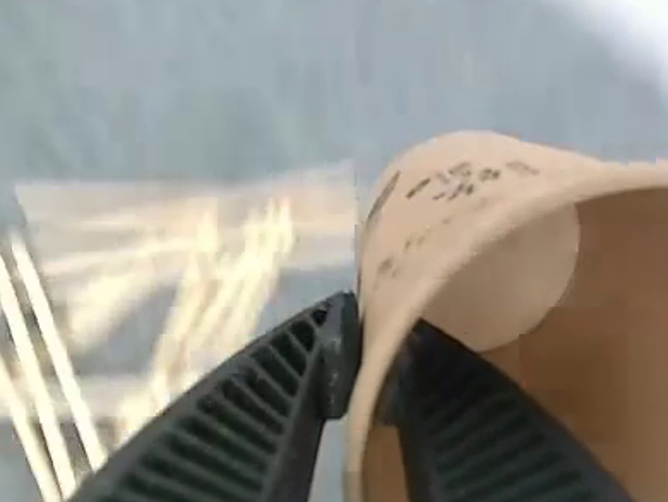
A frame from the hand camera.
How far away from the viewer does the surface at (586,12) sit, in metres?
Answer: 0.460 metres
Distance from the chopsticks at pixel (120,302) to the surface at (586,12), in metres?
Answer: 0.320 metres
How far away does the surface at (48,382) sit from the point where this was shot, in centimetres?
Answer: 33.7 centimetres
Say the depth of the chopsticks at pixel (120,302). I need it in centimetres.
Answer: 35.4 centimetres
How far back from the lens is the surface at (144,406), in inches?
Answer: 13.7 inches
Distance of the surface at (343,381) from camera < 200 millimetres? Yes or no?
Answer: yes
